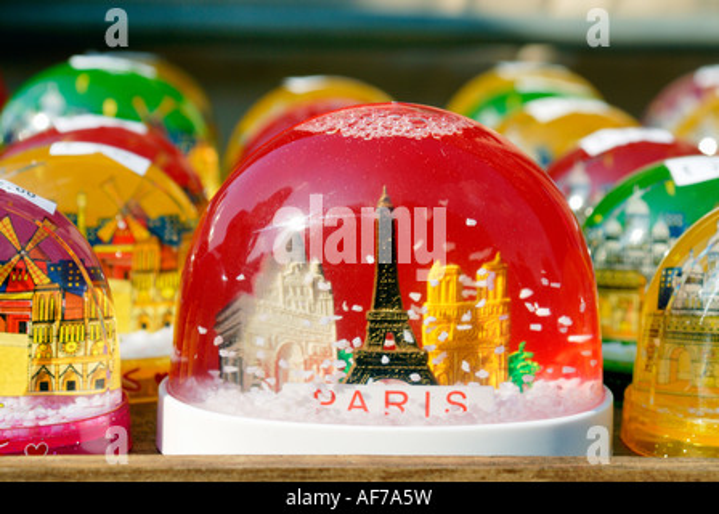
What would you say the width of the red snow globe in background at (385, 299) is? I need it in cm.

That'd be about 5.7 cm.

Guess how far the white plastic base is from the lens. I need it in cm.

21.9 cm.

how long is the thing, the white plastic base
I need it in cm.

Somewhere around 6.2 cm.

